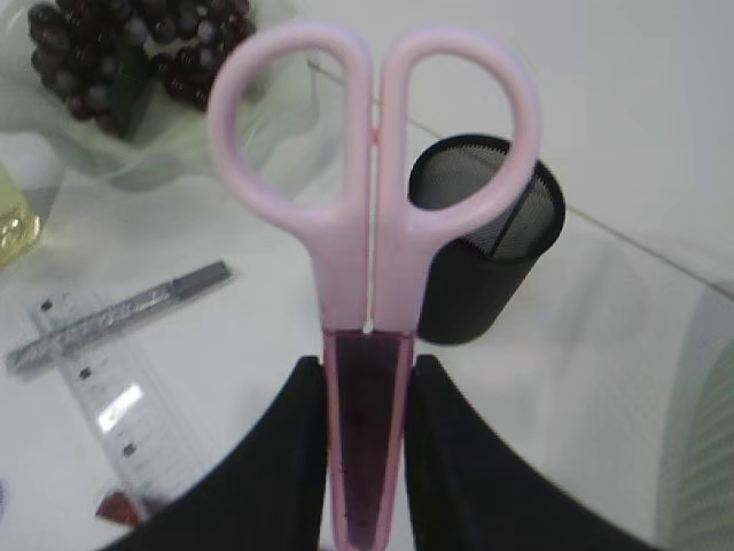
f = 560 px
What's the distance from my viewpoint to pixel (545, 381)? Answer in centimeters. Reply in plain English.
=> About 34.9 centimeters.
I want to know how far pixel (461, 424) is from the camera. Answer in centimeters. Reply in plain English.
=> Estimated at 8.9 centimeters.
Quick one: depth of pixel (213, 460)? Answer in centimeters. Reply in plain English.
=> Roughly 30.7 centimeters from the viewpoint.
Find the distance between pixel (523, 53) and the camera. Answer in centimeters. Reply in plain English.
=> That's 50.8 centimeters.
closer to camera: pixel (401, 56) or pixel (51, 357)? Reply in plain English.
=> The closer one is pixel (401, 56).
What's the camera depth reading for pixel (270, 457)? Answer in centimeters. Reply in plain English.
=> Roughly 8.0 centimeters from the viewpoint.
What's the length of the vector from pixel (213, 460) to pixel (545, 381)? Answer in centimeters. Reply in plain English.
=> 20.0 centimeters or so.
I'd like to know the distance between pixel (523, 53) and pixel (270, 457). Answer in centimeters. Reply in plain English.
=> Around 50.0 centimeters.
